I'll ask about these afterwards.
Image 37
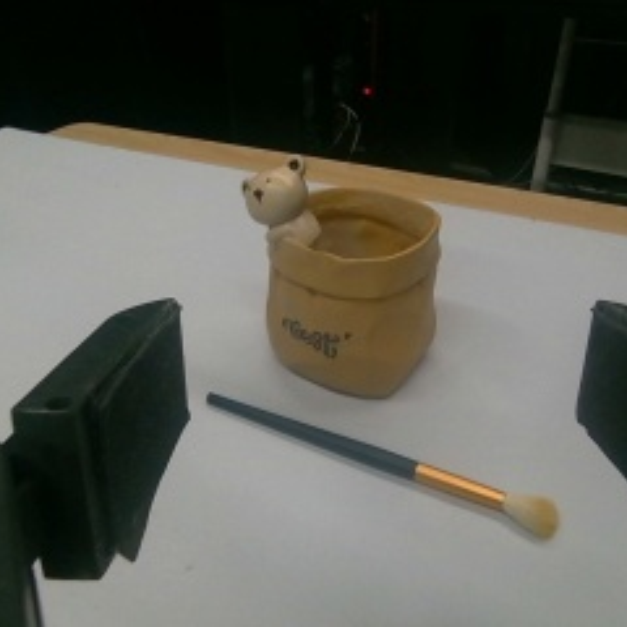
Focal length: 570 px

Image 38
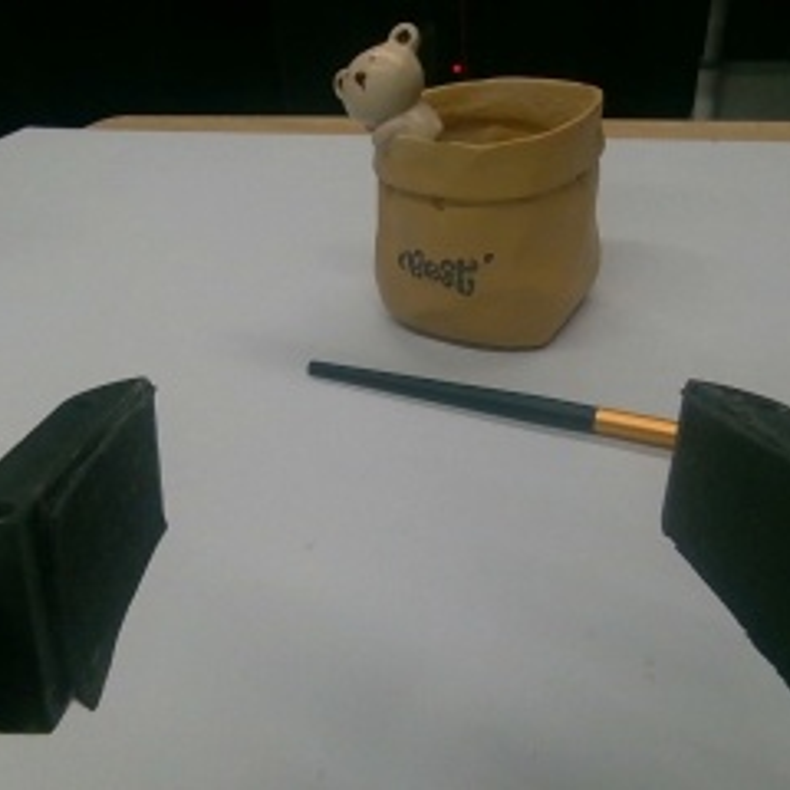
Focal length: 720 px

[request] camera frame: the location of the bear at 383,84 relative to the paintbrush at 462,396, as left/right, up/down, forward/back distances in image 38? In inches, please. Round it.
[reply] Left by 1 inch, up by 4 inches, back by 0 inches
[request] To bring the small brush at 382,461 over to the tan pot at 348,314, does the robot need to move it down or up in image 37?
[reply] Up
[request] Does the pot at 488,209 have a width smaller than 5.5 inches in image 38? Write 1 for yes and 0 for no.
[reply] 1
